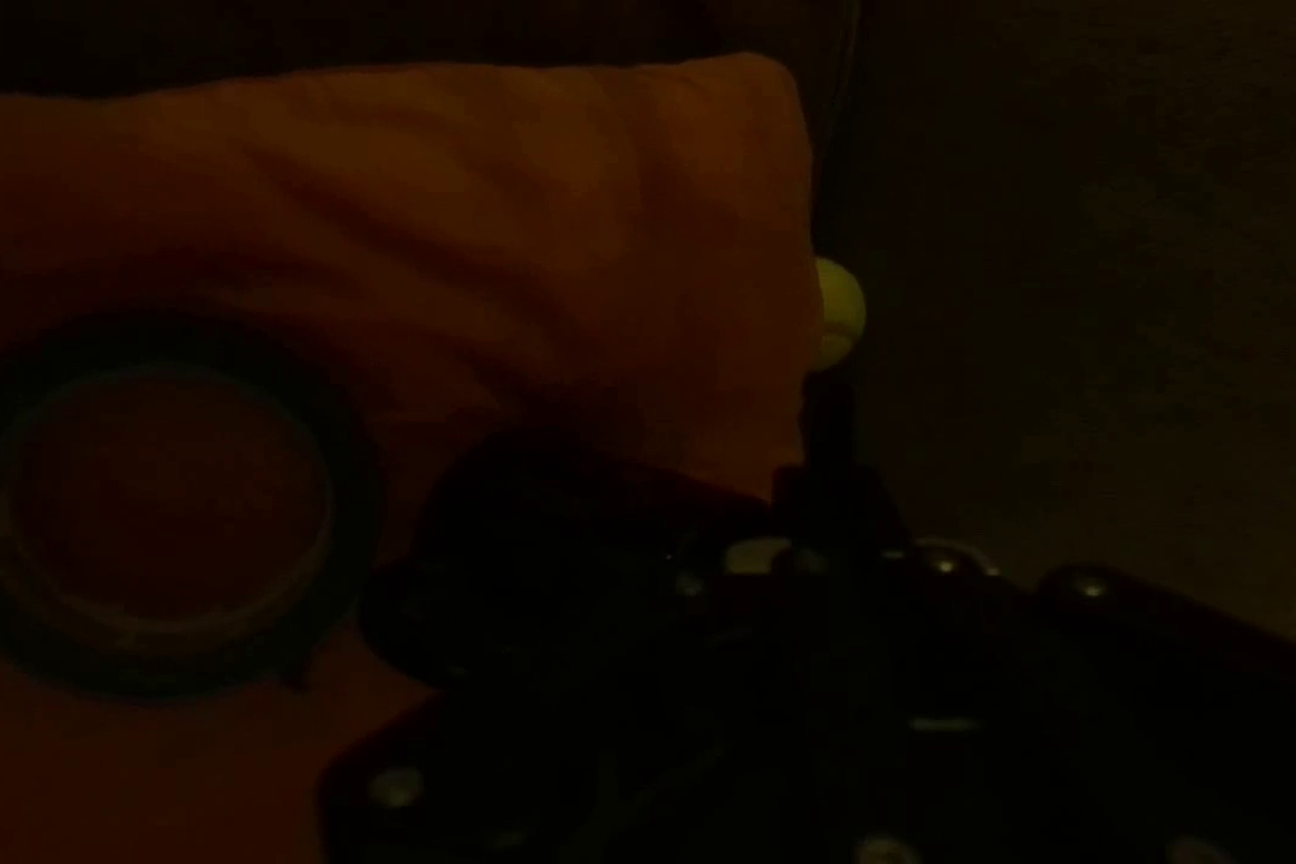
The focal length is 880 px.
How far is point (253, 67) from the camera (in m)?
0.298
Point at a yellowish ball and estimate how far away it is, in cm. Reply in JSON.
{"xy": [840, 286], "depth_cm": 43.6}
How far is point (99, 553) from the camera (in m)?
0.239
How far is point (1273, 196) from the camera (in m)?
0.351
